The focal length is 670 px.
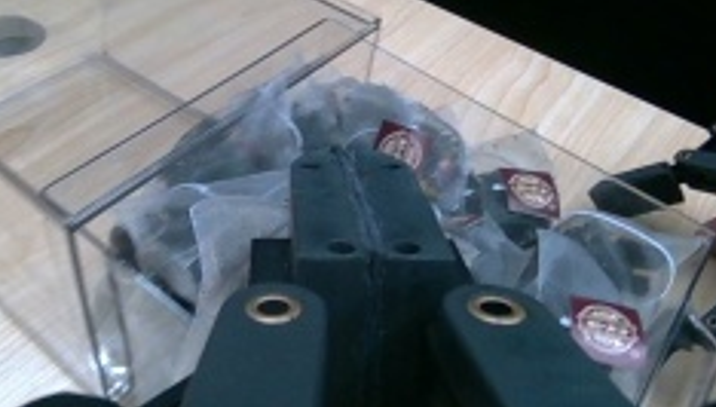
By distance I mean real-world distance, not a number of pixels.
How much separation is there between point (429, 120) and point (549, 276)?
0.067 metres

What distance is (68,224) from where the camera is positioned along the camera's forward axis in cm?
17.5

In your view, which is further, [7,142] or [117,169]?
[7,142]

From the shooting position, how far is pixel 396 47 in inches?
17.96

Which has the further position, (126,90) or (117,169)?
(126,90)

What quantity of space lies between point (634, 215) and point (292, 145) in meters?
0.121

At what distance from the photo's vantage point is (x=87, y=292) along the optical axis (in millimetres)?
196

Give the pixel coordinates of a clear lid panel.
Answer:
[90,29]

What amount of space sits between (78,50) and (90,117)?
0.054m

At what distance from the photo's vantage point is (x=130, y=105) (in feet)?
1.213

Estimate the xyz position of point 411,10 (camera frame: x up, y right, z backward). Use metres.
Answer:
(0.143, 0.039, -0.493)

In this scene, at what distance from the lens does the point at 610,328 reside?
0.198 metres

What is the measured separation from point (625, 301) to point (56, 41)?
1.054 feet

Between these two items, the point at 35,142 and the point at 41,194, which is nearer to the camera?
the point at 41,194

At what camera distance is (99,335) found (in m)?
0.213

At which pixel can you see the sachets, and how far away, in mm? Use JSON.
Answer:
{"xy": [484, 203], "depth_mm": 237}

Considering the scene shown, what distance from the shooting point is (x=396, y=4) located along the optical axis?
1.632 ft

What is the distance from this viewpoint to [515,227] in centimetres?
23.1

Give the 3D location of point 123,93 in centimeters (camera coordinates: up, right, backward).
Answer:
(6.5, -13.8, -37.7)
